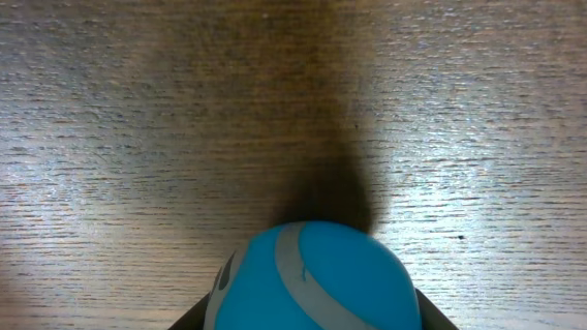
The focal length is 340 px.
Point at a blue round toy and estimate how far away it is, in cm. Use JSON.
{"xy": [313, 306], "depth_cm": 7.0}
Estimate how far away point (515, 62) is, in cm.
7.4
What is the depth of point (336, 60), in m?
0.074
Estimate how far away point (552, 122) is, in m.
0.083
